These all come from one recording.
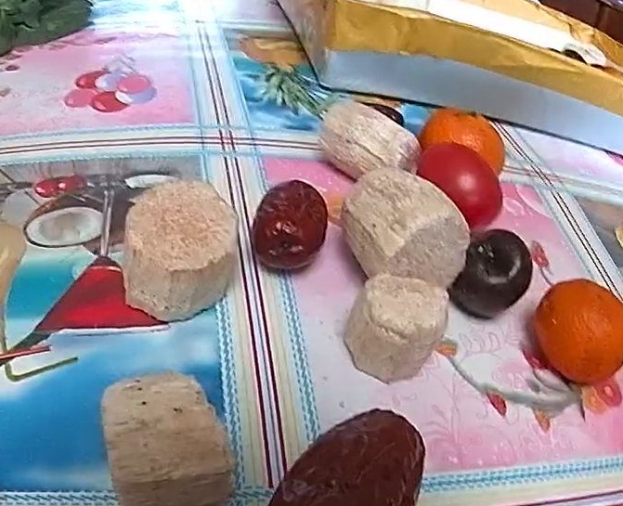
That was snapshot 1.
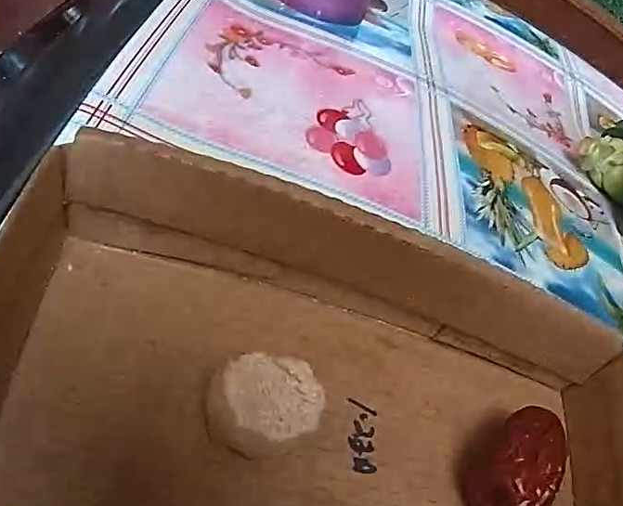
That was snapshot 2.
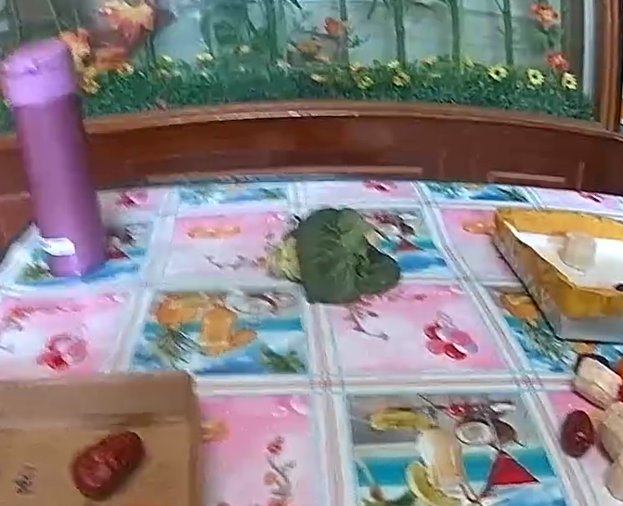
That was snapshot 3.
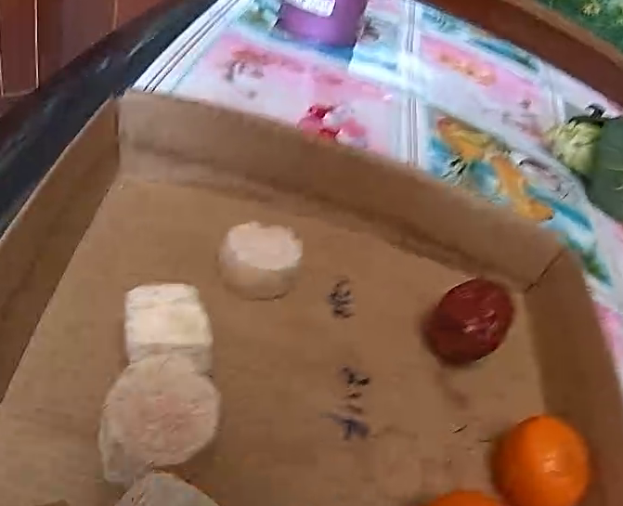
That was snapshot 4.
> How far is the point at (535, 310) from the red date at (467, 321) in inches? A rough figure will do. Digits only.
3
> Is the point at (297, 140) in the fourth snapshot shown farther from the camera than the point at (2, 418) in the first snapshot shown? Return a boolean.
True
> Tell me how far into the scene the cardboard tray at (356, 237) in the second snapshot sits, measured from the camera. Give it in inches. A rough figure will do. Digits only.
7
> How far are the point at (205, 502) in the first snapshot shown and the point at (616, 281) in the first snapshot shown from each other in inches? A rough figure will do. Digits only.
7
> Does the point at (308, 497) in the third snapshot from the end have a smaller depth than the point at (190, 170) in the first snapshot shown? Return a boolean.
True
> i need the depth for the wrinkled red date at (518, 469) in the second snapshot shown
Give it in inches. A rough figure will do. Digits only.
6
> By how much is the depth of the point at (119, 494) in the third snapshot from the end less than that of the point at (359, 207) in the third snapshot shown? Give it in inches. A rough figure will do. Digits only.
20
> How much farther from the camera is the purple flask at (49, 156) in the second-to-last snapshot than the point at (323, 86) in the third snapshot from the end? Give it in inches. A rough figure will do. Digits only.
7
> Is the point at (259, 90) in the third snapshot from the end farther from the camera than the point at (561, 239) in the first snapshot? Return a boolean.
True
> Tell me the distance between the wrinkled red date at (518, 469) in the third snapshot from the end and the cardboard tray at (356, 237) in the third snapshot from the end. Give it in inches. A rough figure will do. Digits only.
3
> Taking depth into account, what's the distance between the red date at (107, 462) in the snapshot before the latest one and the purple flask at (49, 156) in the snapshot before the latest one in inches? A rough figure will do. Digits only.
12
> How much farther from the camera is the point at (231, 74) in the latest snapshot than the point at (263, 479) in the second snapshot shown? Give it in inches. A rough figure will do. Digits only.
8
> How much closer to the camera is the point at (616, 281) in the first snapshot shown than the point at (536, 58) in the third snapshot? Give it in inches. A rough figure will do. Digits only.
47
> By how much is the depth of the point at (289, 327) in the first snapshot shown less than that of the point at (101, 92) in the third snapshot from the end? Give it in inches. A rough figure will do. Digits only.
2
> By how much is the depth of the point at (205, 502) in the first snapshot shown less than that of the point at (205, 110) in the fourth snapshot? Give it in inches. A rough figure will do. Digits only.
5
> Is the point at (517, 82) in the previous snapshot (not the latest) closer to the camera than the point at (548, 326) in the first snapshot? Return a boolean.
False
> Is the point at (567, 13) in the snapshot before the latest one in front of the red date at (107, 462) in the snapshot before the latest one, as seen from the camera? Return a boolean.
False
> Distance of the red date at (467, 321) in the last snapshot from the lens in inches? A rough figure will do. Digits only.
8
